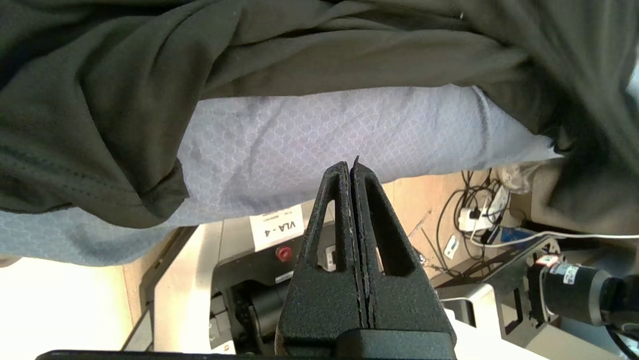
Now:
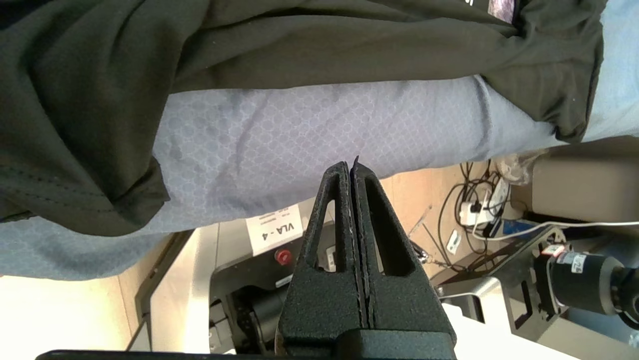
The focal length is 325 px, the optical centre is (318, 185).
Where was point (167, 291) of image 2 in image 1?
[171, 281]
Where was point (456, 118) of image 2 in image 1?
[455, 130]
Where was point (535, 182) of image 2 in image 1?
[535, 191]
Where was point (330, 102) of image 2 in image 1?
[338, 112]
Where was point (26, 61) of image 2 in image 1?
[80, 74]
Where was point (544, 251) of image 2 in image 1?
[538, 260]
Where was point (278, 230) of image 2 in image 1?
[280, 227]
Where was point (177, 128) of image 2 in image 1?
[199, 132]
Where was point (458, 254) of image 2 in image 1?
[455, 259]
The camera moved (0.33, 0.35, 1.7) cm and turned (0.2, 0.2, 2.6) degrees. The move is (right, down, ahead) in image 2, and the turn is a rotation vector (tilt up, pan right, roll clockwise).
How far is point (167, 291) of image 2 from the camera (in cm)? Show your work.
Match in image 1: (171, 281)
Lens distortion: small
With the camera's turn undone = (171, 281) rotated by (-0.2, -0.2, -2.6) degrees = (174, 289)
Parallax in x = 174 - 167 = 7 px, too small to triangulate
Depth ≈ 50.8 cm
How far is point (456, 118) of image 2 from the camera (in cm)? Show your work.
Match in image 1: (455, 130)
Lens distortion: small
With the camera's turn undone = (455, 130) rotated by (-0.2, -0.2, -2.6) degrees = (451, 125)
Parallax in y = 125 - 118 = 7 px, too small to triangulate
Depth ≈ 27.0 cm
